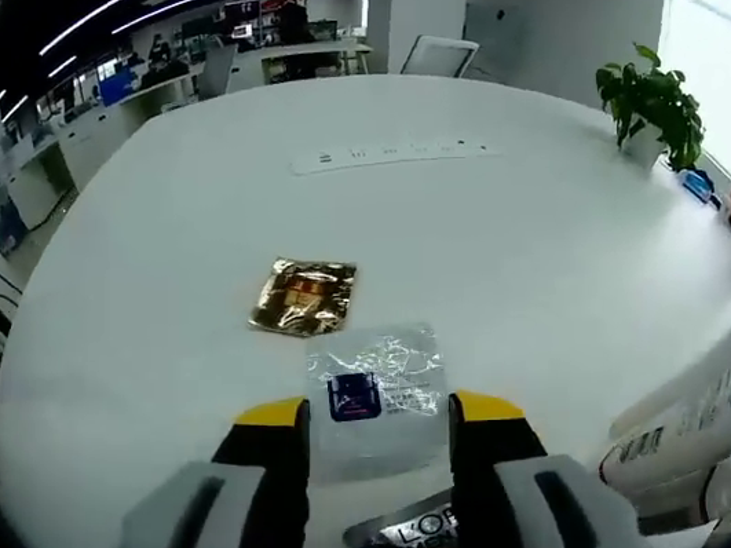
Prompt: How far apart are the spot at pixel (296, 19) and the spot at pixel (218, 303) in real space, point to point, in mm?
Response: Around 4166mm, point to point.

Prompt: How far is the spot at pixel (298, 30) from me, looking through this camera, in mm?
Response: The camera is 2429mm from the spot at pixel (298, 30).

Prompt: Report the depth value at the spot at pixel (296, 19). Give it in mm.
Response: I'd estimate 2609mm.

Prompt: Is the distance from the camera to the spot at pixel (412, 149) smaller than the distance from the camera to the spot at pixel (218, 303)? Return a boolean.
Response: False

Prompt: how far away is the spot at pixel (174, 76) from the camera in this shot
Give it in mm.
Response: About 1420mm.

